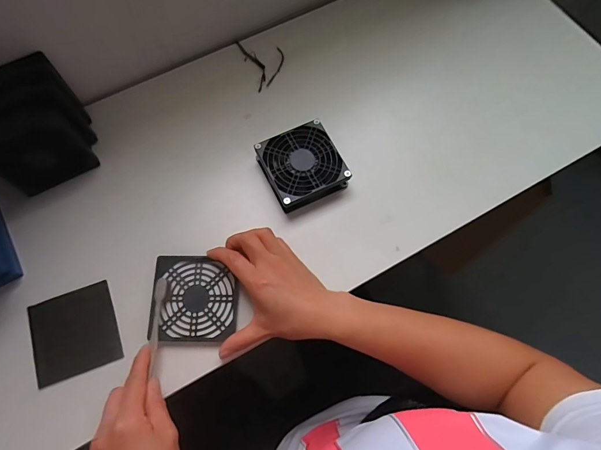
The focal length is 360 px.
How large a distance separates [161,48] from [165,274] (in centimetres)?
32.4

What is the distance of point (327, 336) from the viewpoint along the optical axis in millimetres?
369

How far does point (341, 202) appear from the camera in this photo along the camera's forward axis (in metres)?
0.467

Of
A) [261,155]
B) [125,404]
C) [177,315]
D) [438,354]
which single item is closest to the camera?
[125,404]

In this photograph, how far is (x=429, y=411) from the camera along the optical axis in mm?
303

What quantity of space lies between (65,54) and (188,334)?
388mm

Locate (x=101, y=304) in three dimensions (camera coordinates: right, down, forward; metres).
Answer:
(-0.230, 0.092, 0.406)

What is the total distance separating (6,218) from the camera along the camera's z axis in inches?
16.88

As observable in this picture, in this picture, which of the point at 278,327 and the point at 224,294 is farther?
the point at 224,294

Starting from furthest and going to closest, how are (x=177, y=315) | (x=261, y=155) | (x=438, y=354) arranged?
1. (x=261, y=155)
2. (x=177, y=315)
3. (x=438, y=354)

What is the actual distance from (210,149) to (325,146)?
0.517 feet

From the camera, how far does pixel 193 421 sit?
0.608 meters

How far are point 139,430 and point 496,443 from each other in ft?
0.919

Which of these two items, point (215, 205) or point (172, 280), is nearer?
point (172, 280)

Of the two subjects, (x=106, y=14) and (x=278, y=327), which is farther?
(x=106, y=14)

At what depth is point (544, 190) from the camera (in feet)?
1.979

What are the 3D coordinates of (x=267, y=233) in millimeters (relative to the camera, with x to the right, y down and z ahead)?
(-38, 10, 411)

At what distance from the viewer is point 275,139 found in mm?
455

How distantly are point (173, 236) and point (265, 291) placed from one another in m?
0.152

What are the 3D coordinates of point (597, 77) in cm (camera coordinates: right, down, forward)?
(45.8, -22.8, 58.7)

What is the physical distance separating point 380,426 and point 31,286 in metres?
0.408

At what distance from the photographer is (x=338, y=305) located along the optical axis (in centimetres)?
37.7

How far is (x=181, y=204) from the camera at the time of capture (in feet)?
1.515
